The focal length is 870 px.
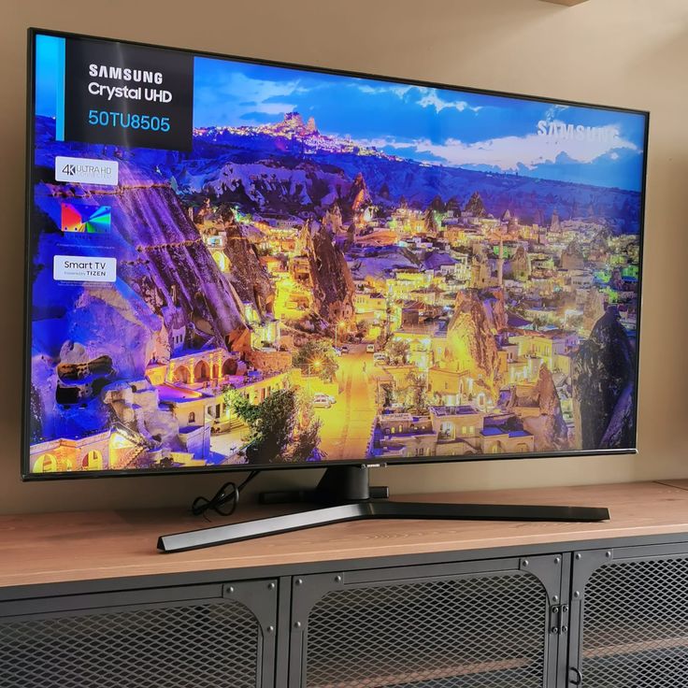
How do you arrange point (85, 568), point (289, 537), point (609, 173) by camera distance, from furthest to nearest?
point (609, 173) > point (289, 537) > point (85, 568)

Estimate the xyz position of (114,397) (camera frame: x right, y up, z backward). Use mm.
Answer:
(-496, -116, -1877)

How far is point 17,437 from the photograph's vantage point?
6.84ft

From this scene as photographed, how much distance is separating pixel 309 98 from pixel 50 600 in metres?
1.24

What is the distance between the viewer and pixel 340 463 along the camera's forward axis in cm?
214

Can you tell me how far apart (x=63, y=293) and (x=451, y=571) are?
1056 millimetres

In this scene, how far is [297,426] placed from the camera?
6.84 ft

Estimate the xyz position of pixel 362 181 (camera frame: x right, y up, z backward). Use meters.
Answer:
(0.04, 0.40, -2.12)

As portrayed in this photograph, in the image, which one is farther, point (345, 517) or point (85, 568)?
point (345, 517)

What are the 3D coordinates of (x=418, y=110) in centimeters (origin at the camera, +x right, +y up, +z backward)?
(19, 59, -218)

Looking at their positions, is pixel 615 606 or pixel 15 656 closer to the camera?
pixel 15 656

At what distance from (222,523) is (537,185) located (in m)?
1.20

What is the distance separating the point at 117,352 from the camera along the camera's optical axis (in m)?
1.88

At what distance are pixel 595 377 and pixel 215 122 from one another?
4.10ft

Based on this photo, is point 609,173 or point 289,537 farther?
point 609,173

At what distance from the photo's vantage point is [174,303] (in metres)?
1.93

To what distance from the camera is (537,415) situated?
2350 millimetres

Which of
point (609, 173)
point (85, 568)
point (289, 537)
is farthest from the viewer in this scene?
point (609, 173)

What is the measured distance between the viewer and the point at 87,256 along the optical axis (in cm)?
183

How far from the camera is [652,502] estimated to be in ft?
8.16

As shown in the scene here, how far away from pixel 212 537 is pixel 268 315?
1.72 ft

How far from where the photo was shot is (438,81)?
2498 millimetres

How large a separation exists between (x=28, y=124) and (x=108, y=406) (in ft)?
1.99
